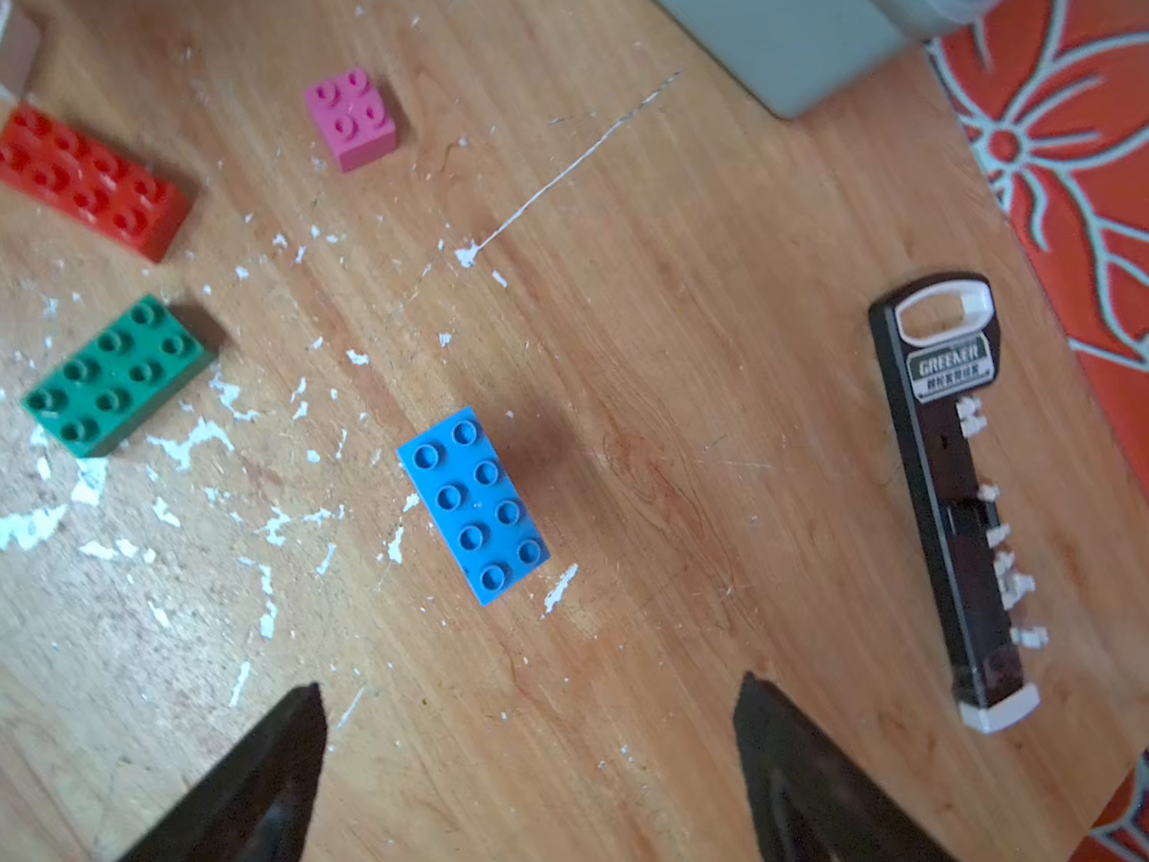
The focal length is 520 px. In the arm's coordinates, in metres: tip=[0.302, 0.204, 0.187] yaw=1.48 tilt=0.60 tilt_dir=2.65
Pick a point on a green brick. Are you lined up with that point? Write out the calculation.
Green brick: pixel (110, 386)
Where the gripper would land if lowered vertically: (467, 589)
Error right in the image ≈ -0.142 m
Error up in the image ≈ 0.071 m
Image right, in the arm's axes = (cos(yaw), sin(yaw)) = (cos(1.48), sin(1.48)) = (0.091, 0.996)
Image up, in the arm's axes = (-sin(yaw), cos(yaw)) = (-0.996, 0.091)
Move = error right × image right + error up × image up = -0.142 × (0.091, 0.996) + 0.071 × (-0.996, 0.091) = (-0.084, -0.135) m
New position = tip + move = (0.302, 0.204) + (-0.084, -0.135) = (0.218, 0.069) m
Distance to move = √((-0.084)² + (-0.135)²) = 0.159 m
Lined up (within 0.02 m)? 0.159 ≥ 0.02, so no
